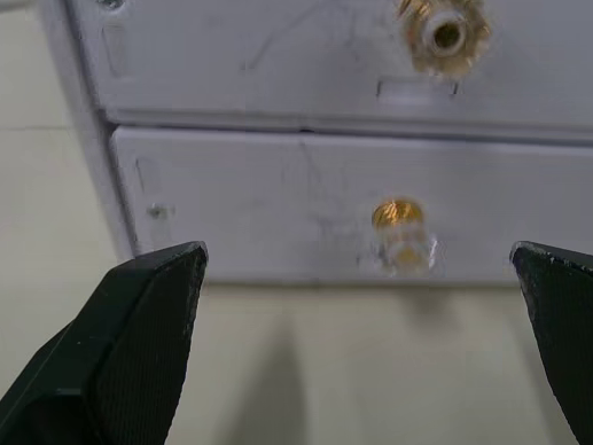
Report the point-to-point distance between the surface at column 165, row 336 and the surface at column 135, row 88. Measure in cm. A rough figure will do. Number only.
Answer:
6
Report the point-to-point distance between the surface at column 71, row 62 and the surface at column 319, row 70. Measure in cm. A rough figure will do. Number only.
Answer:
5
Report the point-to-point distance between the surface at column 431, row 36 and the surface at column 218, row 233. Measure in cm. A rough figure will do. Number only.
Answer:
7
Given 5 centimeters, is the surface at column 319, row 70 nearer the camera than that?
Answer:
no
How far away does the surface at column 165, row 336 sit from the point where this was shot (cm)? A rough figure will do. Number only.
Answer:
8
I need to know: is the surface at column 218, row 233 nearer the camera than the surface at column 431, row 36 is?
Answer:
no
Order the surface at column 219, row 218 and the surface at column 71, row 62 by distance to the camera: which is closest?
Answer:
surface at column 71, row 62
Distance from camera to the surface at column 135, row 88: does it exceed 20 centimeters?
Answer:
no
